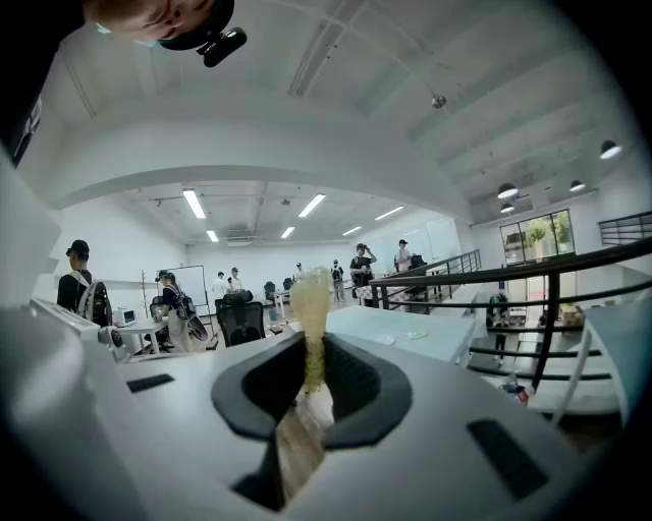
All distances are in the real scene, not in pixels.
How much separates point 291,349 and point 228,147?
156.5 cm

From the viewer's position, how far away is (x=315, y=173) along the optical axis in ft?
4.595

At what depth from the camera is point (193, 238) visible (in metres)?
4.215

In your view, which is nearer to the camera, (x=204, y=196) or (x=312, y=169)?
(x=312, y=169)

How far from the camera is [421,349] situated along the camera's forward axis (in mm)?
590

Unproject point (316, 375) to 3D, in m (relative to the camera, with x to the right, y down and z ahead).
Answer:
(-0.002, 0.086, 0.098)

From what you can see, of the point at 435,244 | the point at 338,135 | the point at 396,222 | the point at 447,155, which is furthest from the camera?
the point at 396,222

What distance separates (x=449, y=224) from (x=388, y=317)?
15.643ft

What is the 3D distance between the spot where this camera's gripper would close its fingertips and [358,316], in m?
1.307

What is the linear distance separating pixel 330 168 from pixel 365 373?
1.768 meters

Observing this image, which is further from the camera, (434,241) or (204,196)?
(434,241)

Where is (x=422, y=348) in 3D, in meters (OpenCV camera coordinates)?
(0.492, 0.426, 0.592)

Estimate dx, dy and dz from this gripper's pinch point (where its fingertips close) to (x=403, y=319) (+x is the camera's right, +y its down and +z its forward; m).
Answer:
(0.631, 0.388, 0.901)

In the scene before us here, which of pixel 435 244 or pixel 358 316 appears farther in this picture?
pixel 435 244

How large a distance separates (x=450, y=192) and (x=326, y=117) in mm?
4317

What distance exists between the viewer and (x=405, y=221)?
5.056 m

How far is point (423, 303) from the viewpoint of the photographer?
1158 millimetres

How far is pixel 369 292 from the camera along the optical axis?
268.3 centimetres

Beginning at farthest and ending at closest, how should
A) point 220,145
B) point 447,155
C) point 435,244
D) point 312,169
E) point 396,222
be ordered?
point 396,222 > point 435,244 > point 447,155 > point 312,169 > point 220,145

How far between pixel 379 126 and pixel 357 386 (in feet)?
11.064

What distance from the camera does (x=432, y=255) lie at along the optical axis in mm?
4408

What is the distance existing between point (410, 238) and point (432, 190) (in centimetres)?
240.3

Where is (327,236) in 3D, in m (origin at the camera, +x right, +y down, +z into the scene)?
(0.314, -0.840, 5.652)

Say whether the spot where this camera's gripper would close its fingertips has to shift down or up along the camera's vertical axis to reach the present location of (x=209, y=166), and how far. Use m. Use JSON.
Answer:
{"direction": "up", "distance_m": 0.791}

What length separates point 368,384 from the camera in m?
0.061

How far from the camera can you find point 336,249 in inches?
227.41

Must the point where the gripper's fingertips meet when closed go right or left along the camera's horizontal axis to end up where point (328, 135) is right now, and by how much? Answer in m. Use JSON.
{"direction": "right", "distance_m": 0.123}
